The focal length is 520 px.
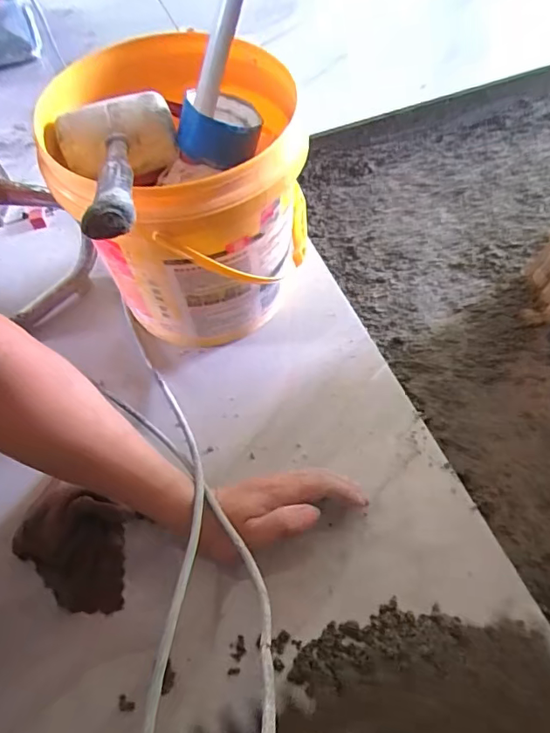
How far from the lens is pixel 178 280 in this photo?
0.505 m

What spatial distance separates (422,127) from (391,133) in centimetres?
6.0

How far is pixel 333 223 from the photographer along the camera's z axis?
82.5cm

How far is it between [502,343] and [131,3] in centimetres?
95.3

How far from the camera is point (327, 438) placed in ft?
1.818

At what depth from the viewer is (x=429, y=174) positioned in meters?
0.882

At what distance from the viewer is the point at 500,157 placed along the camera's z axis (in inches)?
35.60

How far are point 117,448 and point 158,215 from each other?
194 millimetres

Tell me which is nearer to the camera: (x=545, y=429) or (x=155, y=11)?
(x=545, y=429)

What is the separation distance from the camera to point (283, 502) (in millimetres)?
449

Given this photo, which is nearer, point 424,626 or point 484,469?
point 424,626

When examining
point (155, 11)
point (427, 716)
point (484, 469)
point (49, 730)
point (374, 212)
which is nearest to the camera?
point (427, 716)

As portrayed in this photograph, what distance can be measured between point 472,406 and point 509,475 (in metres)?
0.096

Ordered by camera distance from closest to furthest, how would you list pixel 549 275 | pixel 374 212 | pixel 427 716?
pixel 427 716 < pixel 549 275 < pixel 374 212

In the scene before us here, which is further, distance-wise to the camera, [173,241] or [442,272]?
[442,272]

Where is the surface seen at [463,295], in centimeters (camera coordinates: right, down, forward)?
(27.3, -10.3, 75.2)

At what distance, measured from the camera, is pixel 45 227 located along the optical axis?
714 mm

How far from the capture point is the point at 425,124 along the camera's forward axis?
898mm

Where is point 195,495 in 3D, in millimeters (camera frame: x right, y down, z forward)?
(-70, 114, 457)

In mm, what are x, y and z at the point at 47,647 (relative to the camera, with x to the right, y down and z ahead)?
(-202, 250, 460)

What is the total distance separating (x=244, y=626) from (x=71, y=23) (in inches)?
40.68

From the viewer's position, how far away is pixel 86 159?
0.459 metres

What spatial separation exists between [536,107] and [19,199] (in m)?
0.913
